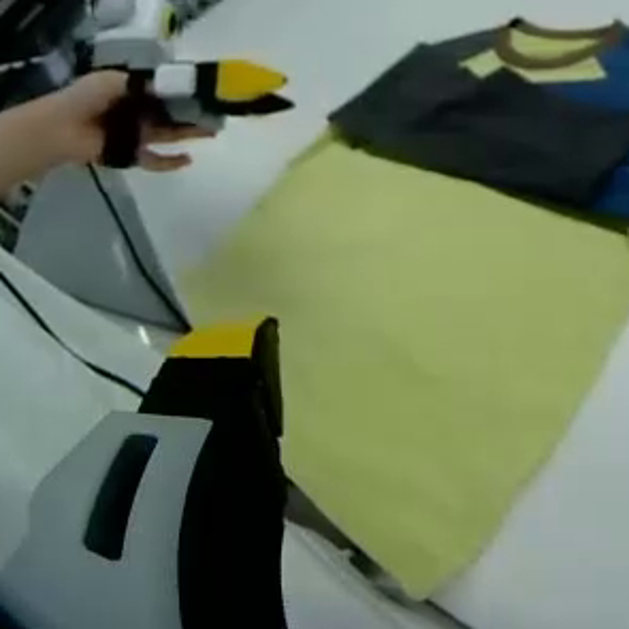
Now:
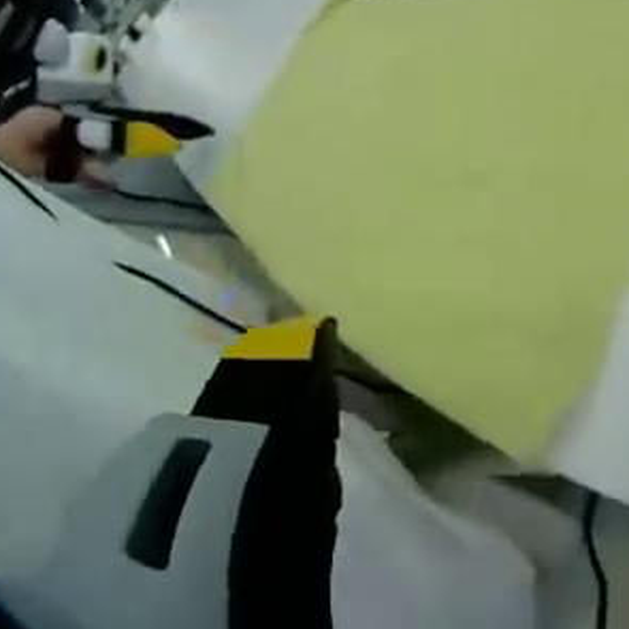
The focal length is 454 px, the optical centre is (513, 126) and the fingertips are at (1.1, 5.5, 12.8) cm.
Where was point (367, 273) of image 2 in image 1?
[312, 423]
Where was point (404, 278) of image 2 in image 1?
[342, 437]
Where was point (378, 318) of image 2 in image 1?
[317, 460]
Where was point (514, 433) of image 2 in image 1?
[416, 578]
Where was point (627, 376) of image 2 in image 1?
[514, 553]
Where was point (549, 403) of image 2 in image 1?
[445, 564]
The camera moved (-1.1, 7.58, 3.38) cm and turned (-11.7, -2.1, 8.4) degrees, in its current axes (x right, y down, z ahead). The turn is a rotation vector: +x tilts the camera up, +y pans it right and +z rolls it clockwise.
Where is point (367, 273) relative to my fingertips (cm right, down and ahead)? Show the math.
Match in image 1: (312, 423)
Lens distortion: too large to triangulate
Depth: about 21.3 cm
Right of the camera: about -7.4 cm
Down from the camera: about 7.5 cm
Offset = (right, down, depth) - fingertips = (-7.4, 7.5, 21.3) - (1.1, 5.5, 12.8) = (-8.5, 2.0, 8.5) cm
Is that point where the fingertips would close? no
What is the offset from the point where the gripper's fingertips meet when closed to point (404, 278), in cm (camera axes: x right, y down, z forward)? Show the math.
Match in image 1: (342, 437)
Lens distortion: too large to triangulate
Depth: about 20.2 cm
Right of the camera: about -5.2 cm
Down from the camera: about 7.2 cm
Offset = (right, down, depth) - fingertips = (-5.2, 7.2, 20.2) - (1.1, 5.5, 12.8) = (-6.3, 1.7, 7.4) cm
Is that point where the fingertips would close? no
